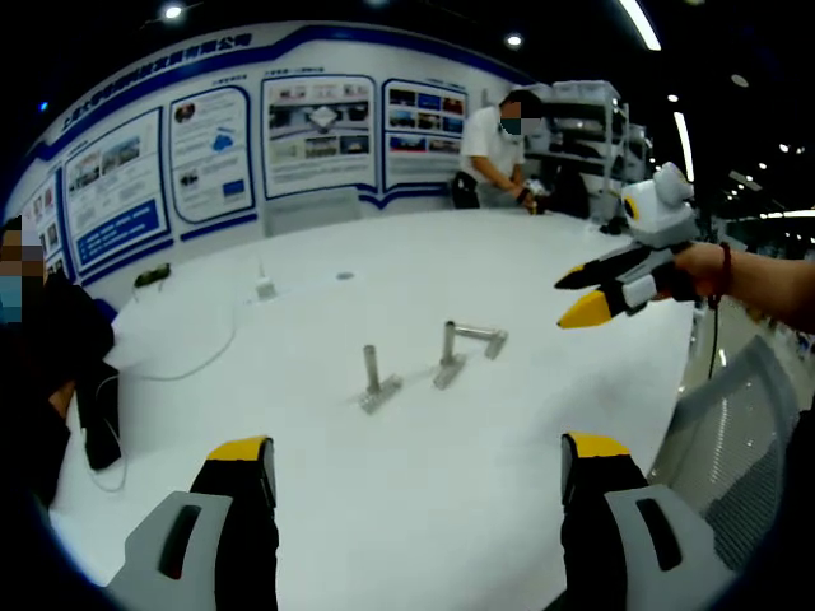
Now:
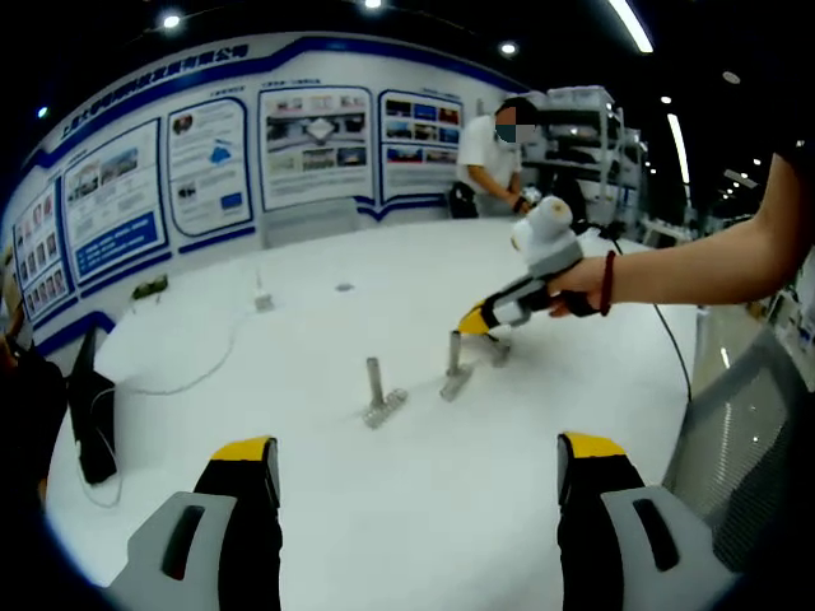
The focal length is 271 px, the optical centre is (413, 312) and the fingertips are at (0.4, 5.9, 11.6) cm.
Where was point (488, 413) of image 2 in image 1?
[480, 403]
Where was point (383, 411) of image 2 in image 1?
[379, 397]
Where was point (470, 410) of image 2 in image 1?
[463, 400]
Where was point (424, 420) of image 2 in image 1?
[419, 408]
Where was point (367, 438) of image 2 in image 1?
[363, 424]
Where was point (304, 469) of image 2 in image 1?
[303, 453]
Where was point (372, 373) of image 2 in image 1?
[369, 360]
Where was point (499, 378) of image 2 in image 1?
[492, 369]
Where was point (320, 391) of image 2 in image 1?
[318, 377]
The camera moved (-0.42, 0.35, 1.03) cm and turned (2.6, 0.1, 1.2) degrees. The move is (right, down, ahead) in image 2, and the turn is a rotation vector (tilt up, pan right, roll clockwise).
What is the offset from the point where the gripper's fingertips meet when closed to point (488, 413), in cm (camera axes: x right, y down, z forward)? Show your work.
Same point in image 1: (480, 403)
Lens distortion: small
With the camera's turn undone = (480, 403) rotated by (-2.6, -0.1, -1.2) degrees = (483, 415)
Shift in x = 483 − 488 = -5 px, too small to triangulate
Estimated depth ≈ 25.4 cm
Right of the camera ≈ 7.6 cm
Down from the camera ≈ 10.2 cm
From the fingertips = (right, down, depth) − fingertips = (7.6, 10.2, 25.4) − (0.4, 5.9, 11.6) = (7.2, 4.3, 13.8) cm
Is that point where the fingertips would close? no
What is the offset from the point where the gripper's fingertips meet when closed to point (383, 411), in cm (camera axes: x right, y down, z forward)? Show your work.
Same point in image 1: (379, 397)
Lens distortion: small
With the camera's turn undone = (379, 397) rotated by (-2.6, -0.1, -1.2) degrees = (380, 411)
Shift in x = 380 − 383 = -3 px, too small to triangulate
Estimated depth ≈ 26.1 cm
Right of the camera ≈ -3.1 cm
Down from the camera ≈ 10.0 cm
From the fingertips = (right, down, depth) − fingertips = (-3.1, 10.0, 26.1) − (0.4, 5.9, 11.6) = (-3.5, 4.1, 14.5) cm
Is that point where the fingertips would close? no
